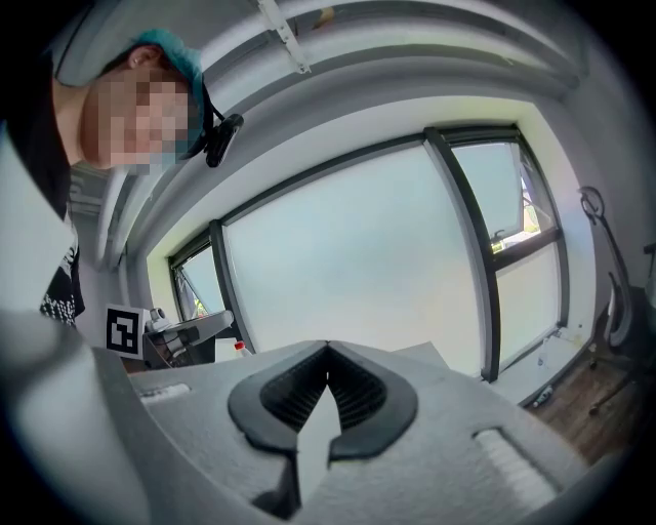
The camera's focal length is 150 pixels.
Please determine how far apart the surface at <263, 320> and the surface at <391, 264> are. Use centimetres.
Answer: approx. 96.3 centimetres
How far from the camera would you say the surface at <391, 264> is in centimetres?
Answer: approx. 85.8 centimetres
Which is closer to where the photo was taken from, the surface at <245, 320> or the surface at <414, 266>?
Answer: the surface at <414, 266>
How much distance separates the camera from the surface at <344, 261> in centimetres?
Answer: approx. 92.0 centimetres
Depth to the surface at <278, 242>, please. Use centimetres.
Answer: approx. 102.3 centimetres
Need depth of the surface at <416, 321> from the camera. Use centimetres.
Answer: approx. 82.6 centimetres
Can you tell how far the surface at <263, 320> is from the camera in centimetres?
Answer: approx. 106.6 centimetres
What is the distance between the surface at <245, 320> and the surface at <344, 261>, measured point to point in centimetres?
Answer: approx. 88.4 centimetres
